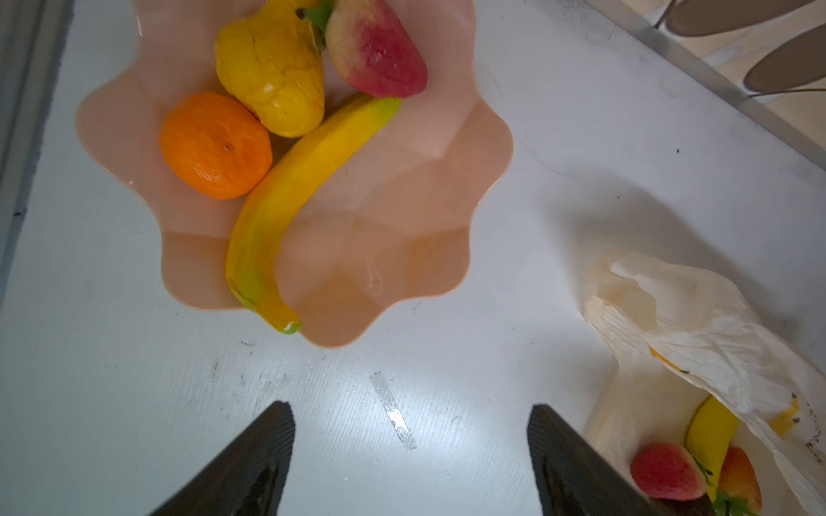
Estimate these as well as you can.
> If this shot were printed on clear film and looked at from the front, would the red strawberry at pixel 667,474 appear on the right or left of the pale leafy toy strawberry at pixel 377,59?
right
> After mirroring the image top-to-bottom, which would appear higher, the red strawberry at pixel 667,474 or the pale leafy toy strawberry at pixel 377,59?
the red strawberry
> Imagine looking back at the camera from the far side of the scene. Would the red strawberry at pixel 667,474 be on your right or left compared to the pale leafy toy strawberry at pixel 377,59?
left
